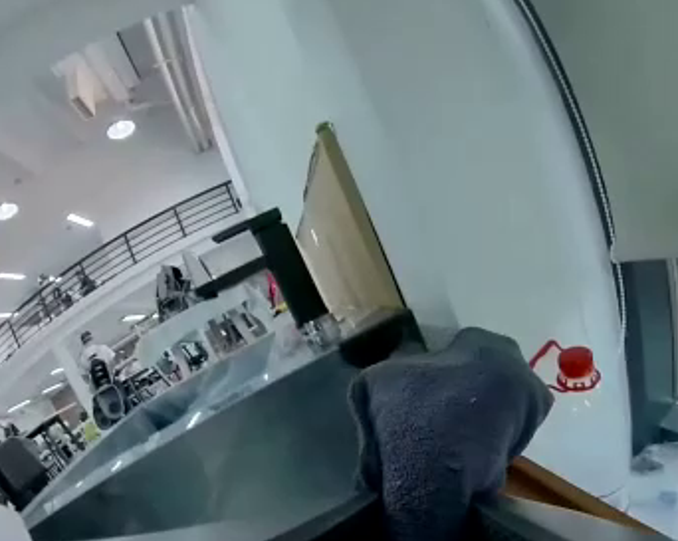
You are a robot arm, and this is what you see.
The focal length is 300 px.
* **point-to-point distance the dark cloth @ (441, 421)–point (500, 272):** 7.8 inches.
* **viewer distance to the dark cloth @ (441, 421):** 3.3 inches.
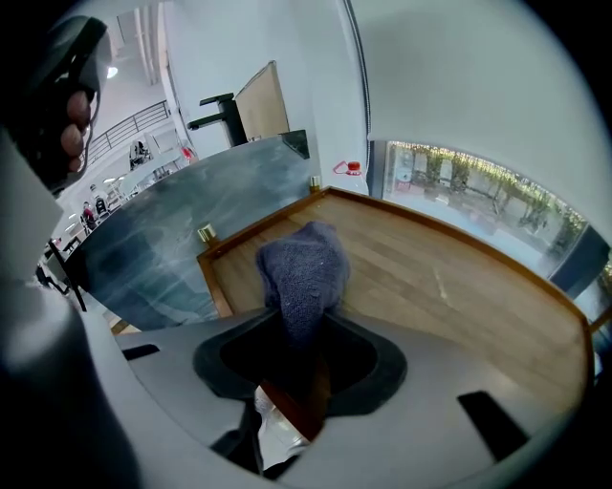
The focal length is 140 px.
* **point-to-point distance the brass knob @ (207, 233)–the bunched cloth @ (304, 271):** 6.4 inches.
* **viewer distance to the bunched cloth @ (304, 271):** 3.8 inches.
